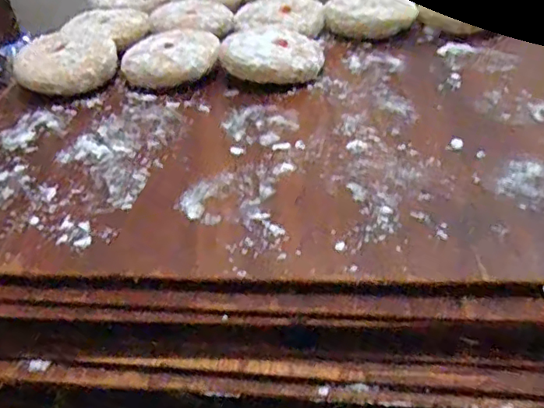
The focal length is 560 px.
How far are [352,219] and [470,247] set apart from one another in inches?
2.68

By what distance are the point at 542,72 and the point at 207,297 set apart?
35.3cm

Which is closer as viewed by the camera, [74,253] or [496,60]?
[74,253]

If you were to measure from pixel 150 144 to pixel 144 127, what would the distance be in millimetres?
29

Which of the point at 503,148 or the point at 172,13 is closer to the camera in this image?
the point at 503,148

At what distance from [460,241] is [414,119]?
14.1cm

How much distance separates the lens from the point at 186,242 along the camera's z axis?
0.33 meters

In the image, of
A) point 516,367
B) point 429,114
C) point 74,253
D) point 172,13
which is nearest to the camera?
point 516,367

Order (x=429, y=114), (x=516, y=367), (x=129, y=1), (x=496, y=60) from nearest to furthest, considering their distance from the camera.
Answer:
(x=516, y=367), (x=429, y=114), (x=496, y=60), (x=129, y=1)

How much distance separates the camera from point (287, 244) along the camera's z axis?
1.054ft

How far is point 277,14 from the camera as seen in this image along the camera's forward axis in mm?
561

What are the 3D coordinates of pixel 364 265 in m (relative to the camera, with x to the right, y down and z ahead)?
(0.050, 0.033, 0.303)

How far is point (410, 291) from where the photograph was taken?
0.29m

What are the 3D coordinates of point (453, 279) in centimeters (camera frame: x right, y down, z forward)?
(9.6, 4.0, 29.4)

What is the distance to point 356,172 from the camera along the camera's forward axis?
14.72 inches

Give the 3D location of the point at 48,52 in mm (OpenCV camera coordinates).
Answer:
(-202, -137, 506)

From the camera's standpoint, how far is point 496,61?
0.49 meters

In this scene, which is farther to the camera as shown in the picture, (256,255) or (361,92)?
(361,92)

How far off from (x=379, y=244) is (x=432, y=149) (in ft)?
0.36

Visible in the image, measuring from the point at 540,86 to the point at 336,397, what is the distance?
31.0cm

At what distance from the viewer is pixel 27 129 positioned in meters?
0.45

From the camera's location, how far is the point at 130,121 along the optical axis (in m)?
0.45

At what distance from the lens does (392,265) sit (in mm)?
302
